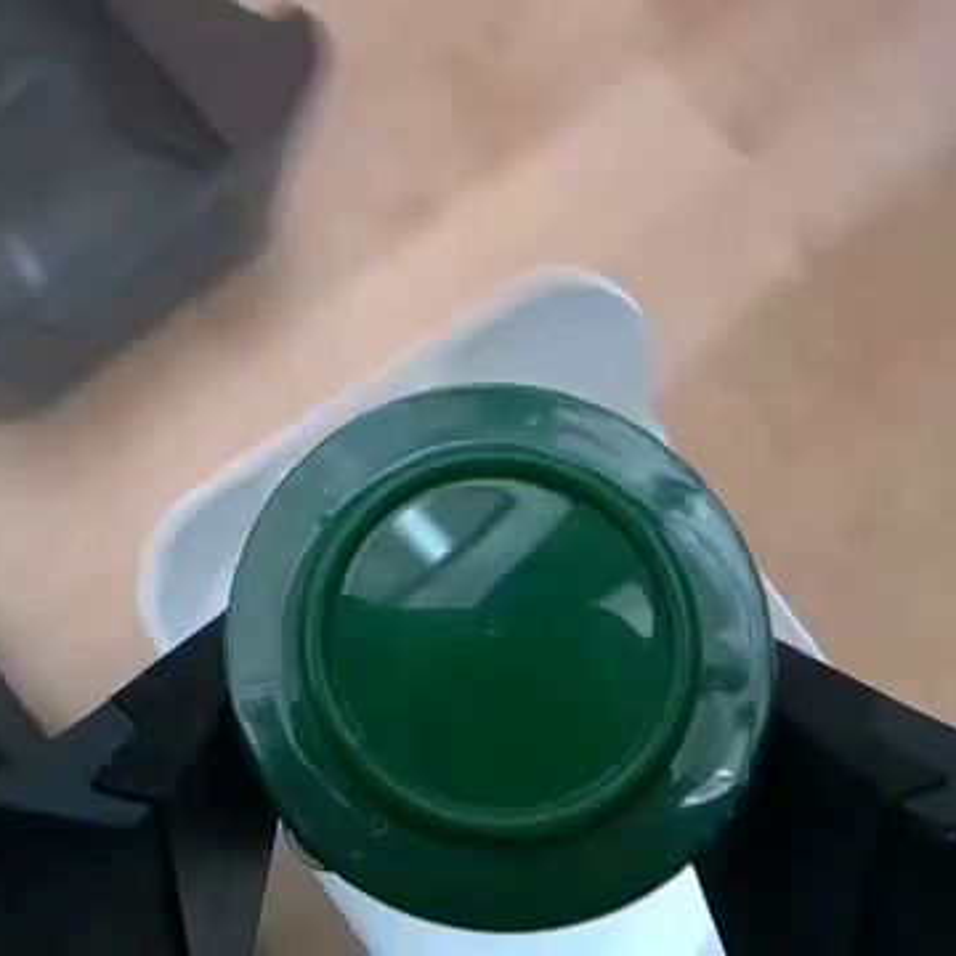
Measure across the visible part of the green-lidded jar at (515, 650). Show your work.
Real span ≈ 4.5 cm
Edge pixels: (261, 765), (745, 547)
Span in pixels = sqrt((745 - 261)^2 + (765 - 547)^2) = 531 px
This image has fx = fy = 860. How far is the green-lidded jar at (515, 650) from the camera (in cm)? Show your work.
Depth = focal length * real span / span in pixels = 860 * 4.5 / 531 = 7.3 cm
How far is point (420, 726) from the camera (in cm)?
7.0
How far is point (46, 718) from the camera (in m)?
0.246
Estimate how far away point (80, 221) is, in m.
0.272
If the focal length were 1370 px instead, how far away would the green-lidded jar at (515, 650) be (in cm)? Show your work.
Depth = focal length * real span / span in pixels = 1370 * 4.5 / 531 = 11.6 cm
